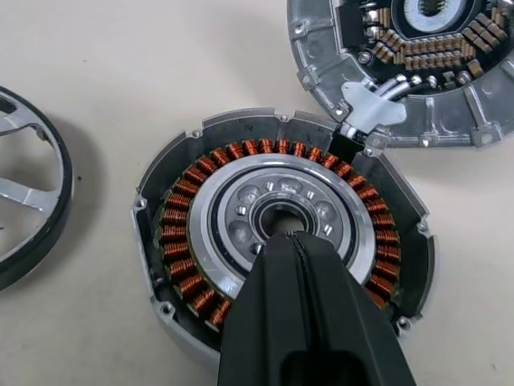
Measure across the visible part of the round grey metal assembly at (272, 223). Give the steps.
True span ≈ 5.9 cm
Opposite edges: (189, 233), (366, 212)
Span in the image = √((366 − 189)² + (233 − 212)²) = 178 px
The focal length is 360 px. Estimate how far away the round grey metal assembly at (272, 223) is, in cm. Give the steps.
Depth = focal length × true span / span in the image = 360 × 5.9 / 178 = 11.9 cm
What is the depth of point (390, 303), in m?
0.107
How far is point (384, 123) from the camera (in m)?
0.125
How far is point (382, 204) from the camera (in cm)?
12.4
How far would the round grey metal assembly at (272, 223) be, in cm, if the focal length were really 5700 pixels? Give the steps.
Depth = focal length × true span / span in the image = 5700 × 5.9 / 178 = 188.9 cm
